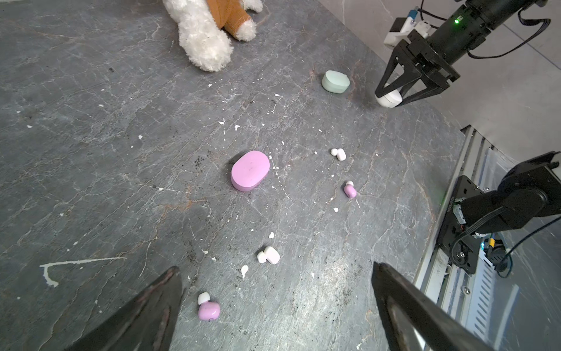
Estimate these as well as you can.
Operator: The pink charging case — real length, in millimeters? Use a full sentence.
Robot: The actual length of the pink charging case is close to 62 mm.
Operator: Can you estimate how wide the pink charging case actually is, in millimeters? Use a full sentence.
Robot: A gripper closing on the pink charging case needs an opening of about 41 mm.
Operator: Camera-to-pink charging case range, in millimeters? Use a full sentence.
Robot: From where the picture was taken, the pink charging case is about 269 mm away.
